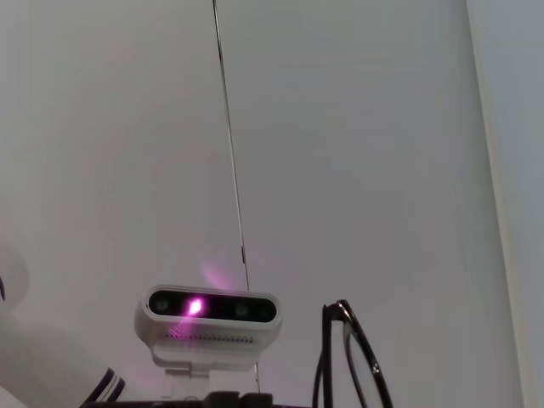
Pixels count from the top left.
What's the range from the camera to the surface at (89, 160)?
a. 16 cm
b. 149 cm
c. 34 cm
d. 71 cm
d
Looking at this photo, what's the depth of the surface at (331, 76)?
a. 36 cm
b. 75 cm
b
Give me the depth of the surface at (507, 62).
a. 72 cm
b. 334 cm
c. 721 cm
d. 155 cm
a
How far away does the surface at (462, 272) sit from the point where this was shot?
a. 208 cm
b. 125 cm
c. 75 cm
d. 345 cm
c
